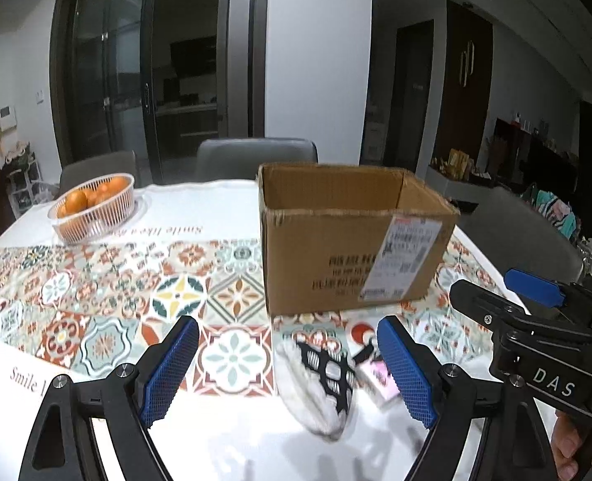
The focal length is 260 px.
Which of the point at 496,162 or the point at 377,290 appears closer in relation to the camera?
the point at 377,290

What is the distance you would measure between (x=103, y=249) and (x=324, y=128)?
1.308m

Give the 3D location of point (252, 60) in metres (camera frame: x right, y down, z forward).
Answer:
(-0.230, -0.990, 1.135)

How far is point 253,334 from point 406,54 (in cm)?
359.3

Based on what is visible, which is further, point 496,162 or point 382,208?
point 496,162

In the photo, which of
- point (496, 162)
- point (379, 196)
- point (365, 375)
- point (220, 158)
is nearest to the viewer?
point (365, 375)

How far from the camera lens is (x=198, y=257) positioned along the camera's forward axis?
0.407m

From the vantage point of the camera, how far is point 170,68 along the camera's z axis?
2.613 meters

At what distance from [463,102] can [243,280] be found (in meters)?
2.783

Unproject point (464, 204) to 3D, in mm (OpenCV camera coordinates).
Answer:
(1733, -381, 2195)

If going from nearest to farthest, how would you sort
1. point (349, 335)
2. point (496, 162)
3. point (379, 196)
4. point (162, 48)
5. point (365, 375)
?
point (365, 375)
point (349, 335)
point (379, 196)
point (496, 162)
point (162, 48)

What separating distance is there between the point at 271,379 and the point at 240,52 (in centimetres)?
160.0

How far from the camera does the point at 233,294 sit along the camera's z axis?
13.60 inches

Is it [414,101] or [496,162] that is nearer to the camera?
[496,162]

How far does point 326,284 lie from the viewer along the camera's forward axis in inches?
11.42

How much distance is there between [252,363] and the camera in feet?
0.845

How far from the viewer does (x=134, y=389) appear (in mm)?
59

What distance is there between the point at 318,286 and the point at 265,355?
99 mm

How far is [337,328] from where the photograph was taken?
30.5 cm

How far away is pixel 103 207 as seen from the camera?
423 millimetres

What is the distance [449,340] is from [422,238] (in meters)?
0.152

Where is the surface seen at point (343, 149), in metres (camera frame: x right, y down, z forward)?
(0.290, -0.556, 1.469)

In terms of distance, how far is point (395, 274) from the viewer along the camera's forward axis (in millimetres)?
298
